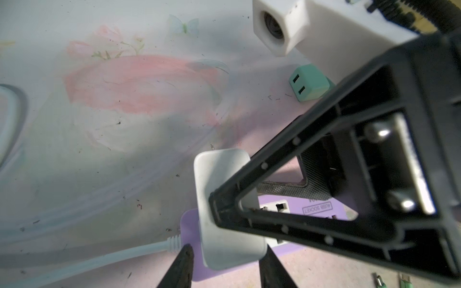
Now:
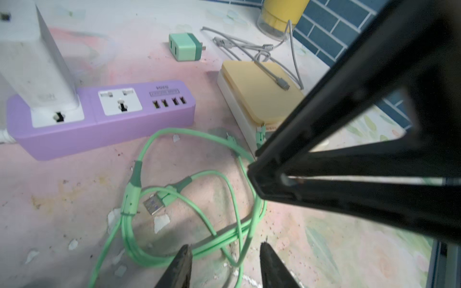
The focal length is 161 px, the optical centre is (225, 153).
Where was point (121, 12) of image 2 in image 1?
[234, 16]
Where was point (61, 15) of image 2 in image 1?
[177, 31]
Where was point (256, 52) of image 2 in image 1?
hidden
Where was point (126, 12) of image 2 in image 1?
[238, 13]
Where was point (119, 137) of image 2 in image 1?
hidden
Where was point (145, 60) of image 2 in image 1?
[266, 104]
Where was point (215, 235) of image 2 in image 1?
out of view
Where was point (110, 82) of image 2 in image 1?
hidden
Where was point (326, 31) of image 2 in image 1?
out of view
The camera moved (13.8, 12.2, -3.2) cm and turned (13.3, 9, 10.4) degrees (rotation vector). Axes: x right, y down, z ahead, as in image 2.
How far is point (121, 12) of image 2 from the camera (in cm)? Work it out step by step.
In image 1: (234, 16)
Lens distortion: small, but non-square pixels can throw off triangulation
Depth by eye: about 30.2 cm
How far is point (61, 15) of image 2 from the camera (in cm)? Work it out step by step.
In image 1: (177, 31)
Lens distortion: small, but non-square pixels can throw off triangulation
Depth by eye: about 25.0 cm
